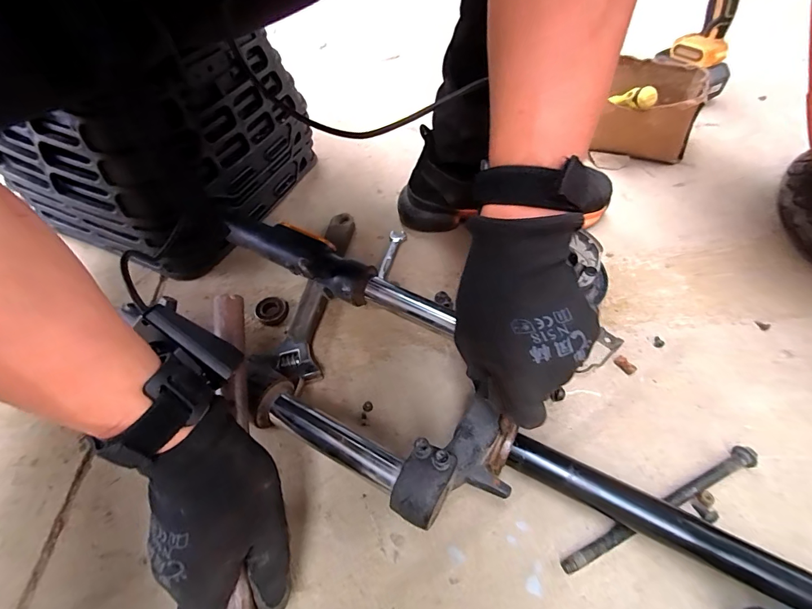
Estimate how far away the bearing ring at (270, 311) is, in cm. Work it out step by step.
Opposite edges: (254, 310), (289, 310)
True span ≈ 3.9 cm
Span in the image = 289 - 254 = 35 px
Focal length ≈ 390 px
Distance from the camera = focal length · true span / span in the image = 390 · 3.9 / 35 = 43.5 cm
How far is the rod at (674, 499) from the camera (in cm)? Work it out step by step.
Opposite edges: (570, 573), (756, 452)
True span ≈ 17.2 cm
Span in the image = √((756 - 570)² + (573 - 452)²) = 222 px
Distance from the camera = focal length · true span / span in the image = 390 · 17.2 / 222 = 30.2 cm
